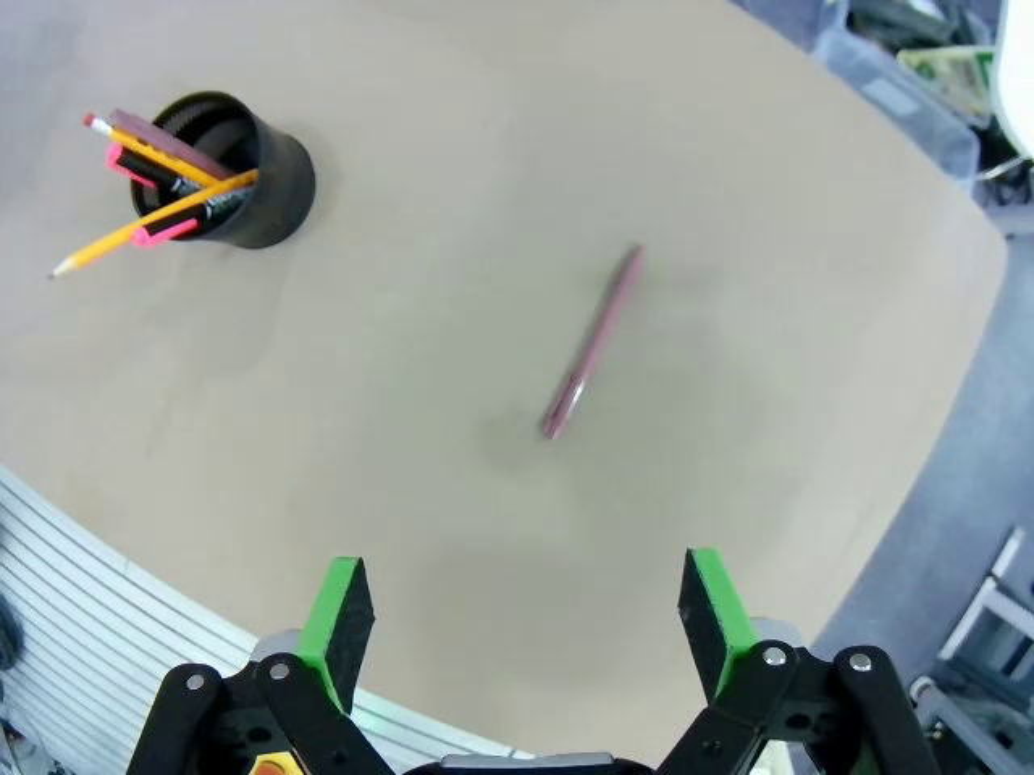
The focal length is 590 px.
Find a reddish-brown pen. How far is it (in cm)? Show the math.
Pixel: (590, 343)
Opposite edges: (546, 438), (641, 245)
Size in pixels = √((641 − 546)² + (438 − 245)²) = 215 px
Physical size ≈ 14.2 cm
Depth = focal length × physical size / size in pixels = 590 × 14.2 / 215 = 39.0 cm
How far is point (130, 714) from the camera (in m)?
0.588
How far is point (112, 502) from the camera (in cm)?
38.9
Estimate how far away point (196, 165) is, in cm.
27.3
